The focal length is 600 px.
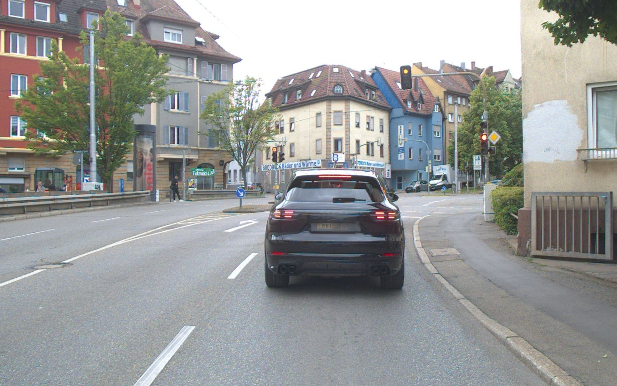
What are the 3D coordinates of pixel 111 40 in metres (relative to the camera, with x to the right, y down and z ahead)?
(-11.25, -8.31, 34.80)

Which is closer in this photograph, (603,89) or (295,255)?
(295,255)

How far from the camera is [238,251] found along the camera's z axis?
12.6 metres

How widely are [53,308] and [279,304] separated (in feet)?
8.71

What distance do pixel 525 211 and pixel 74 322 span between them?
798cm

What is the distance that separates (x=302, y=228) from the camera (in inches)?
307

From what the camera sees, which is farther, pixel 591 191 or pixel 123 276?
pixel 591 191

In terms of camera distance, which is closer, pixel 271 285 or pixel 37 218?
pixel 271 285

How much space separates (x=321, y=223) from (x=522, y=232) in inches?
199

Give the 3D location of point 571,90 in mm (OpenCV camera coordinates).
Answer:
(4747, -1760, 10725)

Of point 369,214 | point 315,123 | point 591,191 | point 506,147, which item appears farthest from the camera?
point 315,123

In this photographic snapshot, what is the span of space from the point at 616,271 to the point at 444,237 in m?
5.04

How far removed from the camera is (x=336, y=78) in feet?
250

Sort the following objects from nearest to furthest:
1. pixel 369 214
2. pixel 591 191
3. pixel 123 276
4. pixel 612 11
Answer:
pixel 612 11
pixel 369 214
pixel 123 276
pixel 591 191

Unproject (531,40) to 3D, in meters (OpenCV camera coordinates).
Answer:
(4.17, -2.71, 11.10)

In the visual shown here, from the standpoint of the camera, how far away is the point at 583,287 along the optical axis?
7.72 metres

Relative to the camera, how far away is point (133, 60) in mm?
33157

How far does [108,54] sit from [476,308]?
30.6 m

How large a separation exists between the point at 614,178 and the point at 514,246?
2.29m

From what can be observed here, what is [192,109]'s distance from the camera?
60133mm

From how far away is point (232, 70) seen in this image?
63.7 m

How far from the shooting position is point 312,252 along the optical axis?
25.6ft

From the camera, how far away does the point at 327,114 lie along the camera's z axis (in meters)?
74.1
